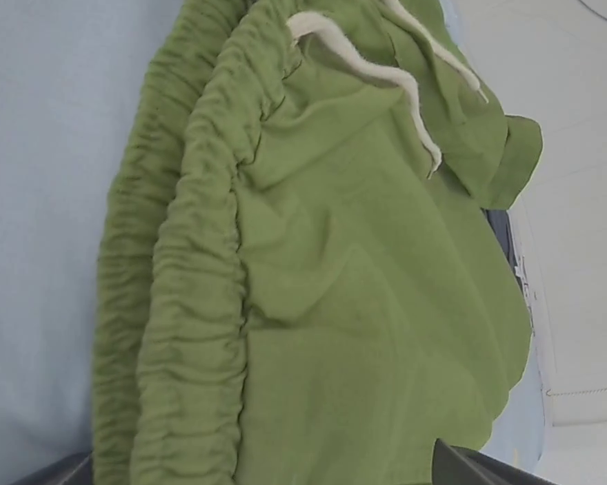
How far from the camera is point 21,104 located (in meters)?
0.07

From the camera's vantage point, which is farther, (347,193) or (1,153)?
(347,193)

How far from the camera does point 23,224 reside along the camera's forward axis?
2.69 inches

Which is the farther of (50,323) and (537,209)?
(537,209)

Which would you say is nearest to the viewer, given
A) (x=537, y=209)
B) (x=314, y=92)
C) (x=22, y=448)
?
(x=22, y=448)

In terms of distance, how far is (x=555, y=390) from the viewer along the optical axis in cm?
72.7

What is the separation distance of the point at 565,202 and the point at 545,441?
23.16 inches

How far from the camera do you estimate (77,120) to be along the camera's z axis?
85 mm

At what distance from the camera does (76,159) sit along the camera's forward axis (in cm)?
8.3

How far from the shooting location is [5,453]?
0.06 meters

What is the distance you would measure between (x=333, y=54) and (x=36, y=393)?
148 millimetres

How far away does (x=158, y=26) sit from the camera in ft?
0.38

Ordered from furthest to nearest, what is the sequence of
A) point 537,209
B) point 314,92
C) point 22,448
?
1. point 537,209
2. point 314,92
3. point 22,448

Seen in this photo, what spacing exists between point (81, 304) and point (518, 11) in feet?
4.71

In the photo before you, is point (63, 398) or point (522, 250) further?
point (522, 250)

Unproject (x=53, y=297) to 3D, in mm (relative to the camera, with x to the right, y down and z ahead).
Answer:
(-58, 12, 71)

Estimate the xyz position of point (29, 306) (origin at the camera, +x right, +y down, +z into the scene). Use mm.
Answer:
(-61, 13, 66)

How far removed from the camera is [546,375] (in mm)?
753

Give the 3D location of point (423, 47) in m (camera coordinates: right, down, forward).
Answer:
(0.065, -0.105, 0.178)

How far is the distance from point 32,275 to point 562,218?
104.3 cm

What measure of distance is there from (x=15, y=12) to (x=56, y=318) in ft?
0.29

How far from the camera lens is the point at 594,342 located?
2.298ft

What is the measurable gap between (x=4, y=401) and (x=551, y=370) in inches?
39.46
